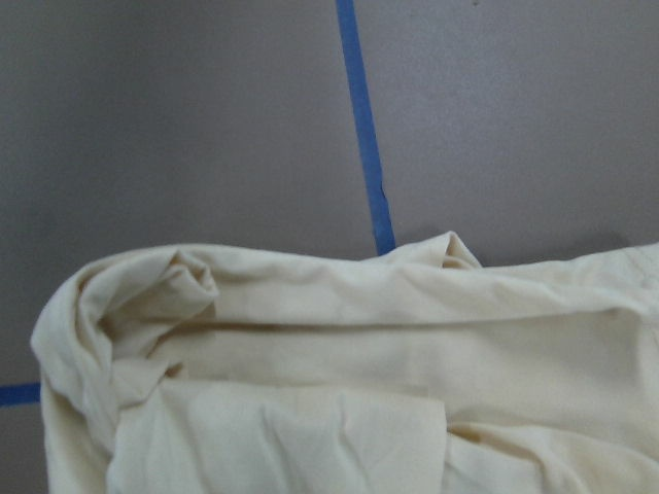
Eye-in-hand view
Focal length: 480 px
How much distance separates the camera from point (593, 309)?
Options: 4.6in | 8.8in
8.8in

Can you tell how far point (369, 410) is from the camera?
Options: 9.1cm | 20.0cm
20.0cm

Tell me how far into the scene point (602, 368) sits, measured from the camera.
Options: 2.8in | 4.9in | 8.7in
8.7in

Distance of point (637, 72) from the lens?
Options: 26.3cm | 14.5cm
26.3cm

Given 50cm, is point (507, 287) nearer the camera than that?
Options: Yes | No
Yes

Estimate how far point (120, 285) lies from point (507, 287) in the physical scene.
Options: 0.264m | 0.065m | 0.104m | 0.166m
0.166m

